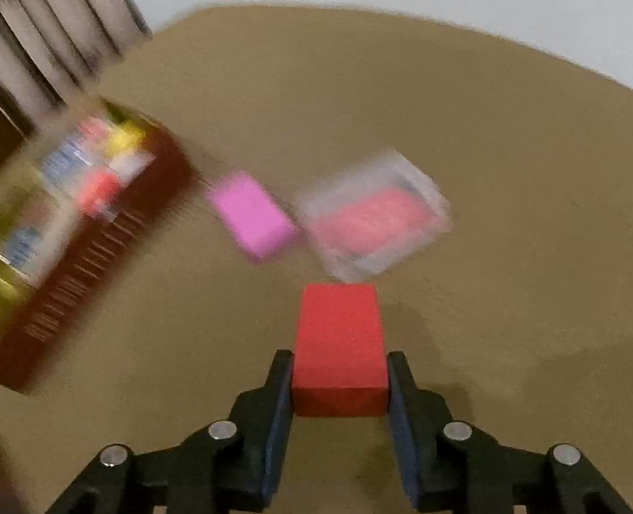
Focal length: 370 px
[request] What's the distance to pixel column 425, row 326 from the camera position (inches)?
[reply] About 7 inches.
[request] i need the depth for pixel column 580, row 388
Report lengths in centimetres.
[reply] About 14 centimetres.
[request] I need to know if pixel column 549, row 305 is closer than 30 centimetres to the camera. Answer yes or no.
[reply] Yes.
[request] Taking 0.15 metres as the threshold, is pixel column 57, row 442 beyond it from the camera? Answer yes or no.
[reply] Yes.
